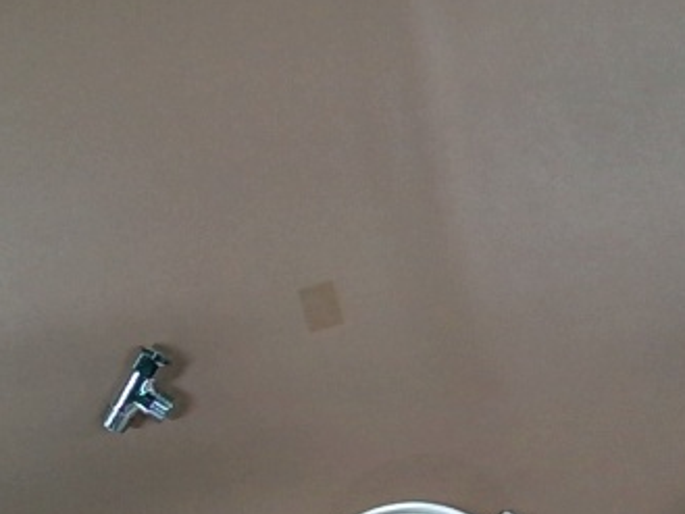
Q: What distance is there between the surface at (434, 450) and the surface at (38, 417) in meters? Round it.
A: 0.27 m
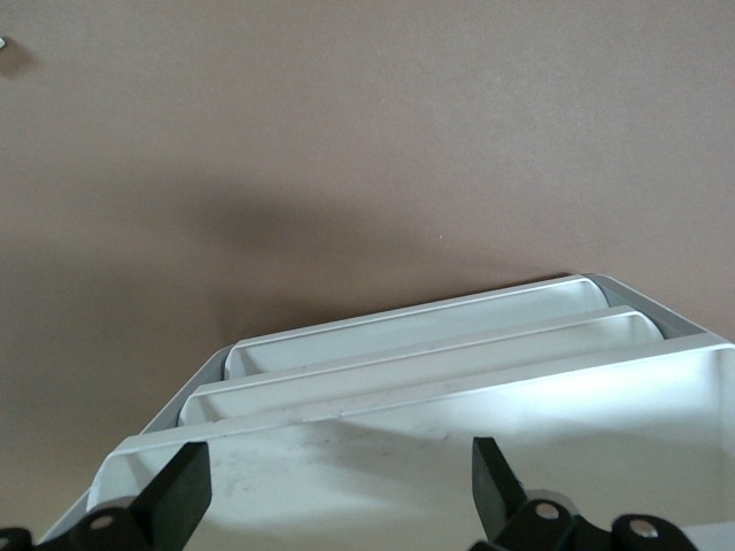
Q: What distance is there between the surface at (171, 305) and the surface at (83, 437) in meters? Round it.
A: 0.15 m
